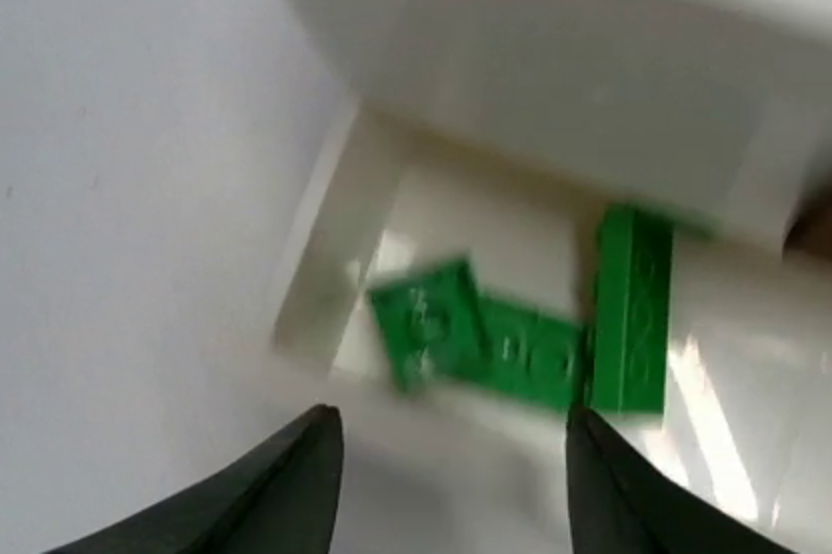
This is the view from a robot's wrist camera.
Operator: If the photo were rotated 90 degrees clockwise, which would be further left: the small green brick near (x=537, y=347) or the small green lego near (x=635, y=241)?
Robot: the small green brick
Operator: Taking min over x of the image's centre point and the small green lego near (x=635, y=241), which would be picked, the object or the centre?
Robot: the centre
